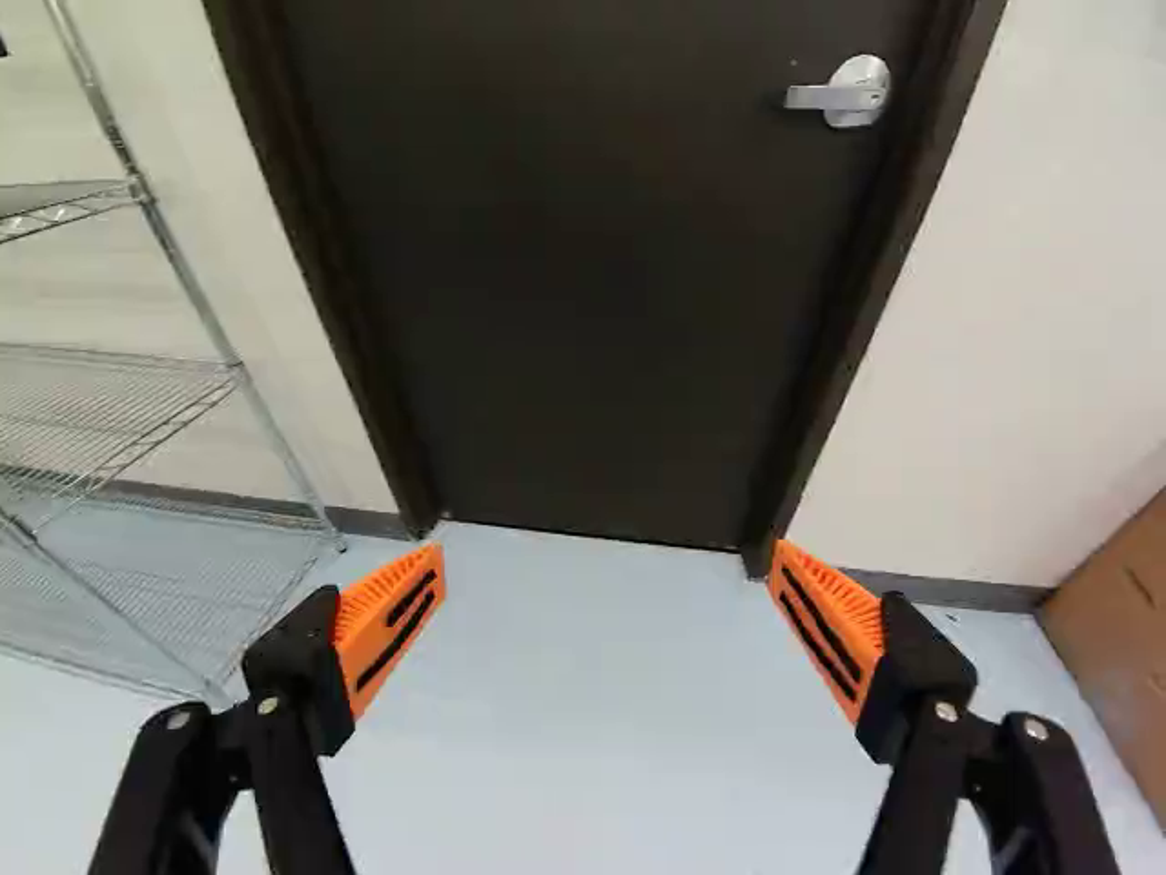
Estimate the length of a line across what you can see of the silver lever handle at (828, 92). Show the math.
True size ≈ 12.6 cm
Opposite edges: (786, 92), (889, 92)
Size in pixels = 889 - 786 = 103 px
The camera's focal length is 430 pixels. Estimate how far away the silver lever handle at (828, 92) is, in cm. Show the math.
Depth = focal length · true size / size in pixels = 430 · 12.6 / 103 = 52.6 cm
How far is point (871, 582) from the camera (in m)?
1.046
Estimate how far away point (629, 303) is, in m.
0.786
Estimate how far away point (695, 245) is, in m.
0.708
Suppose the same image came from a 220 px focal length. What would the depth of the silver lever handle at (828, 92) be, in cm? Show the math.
Depth = focal length · true size / size in pixels = 220 · 12.6 / 103 = 26.9 cm
